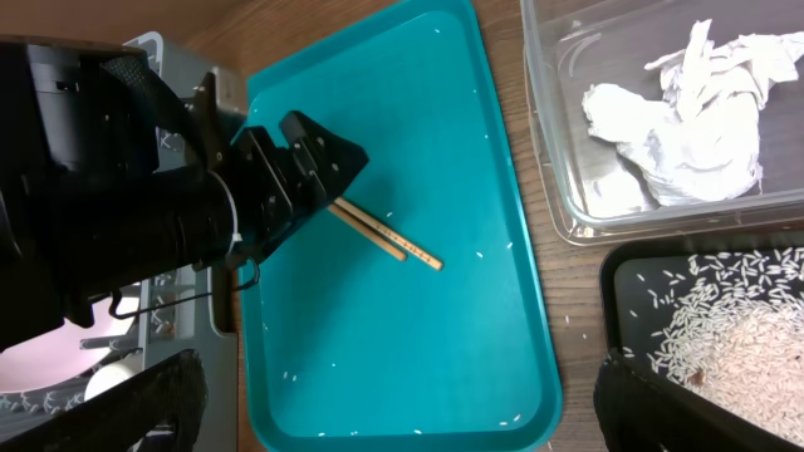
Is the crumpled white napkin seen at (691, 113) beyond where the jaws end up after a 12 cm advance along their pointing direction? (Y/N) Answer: Y
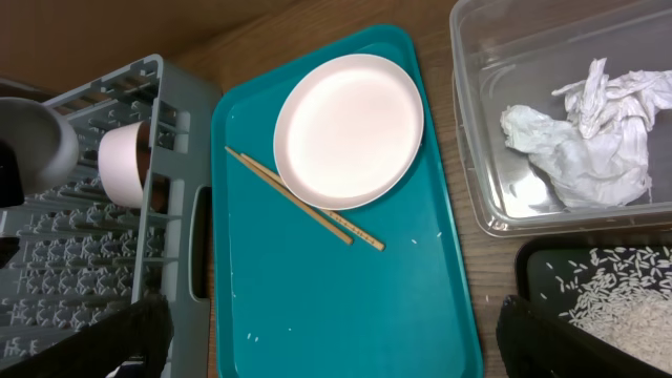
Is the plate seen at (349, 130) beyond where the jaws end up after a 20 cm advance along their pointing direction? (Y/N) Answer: Y
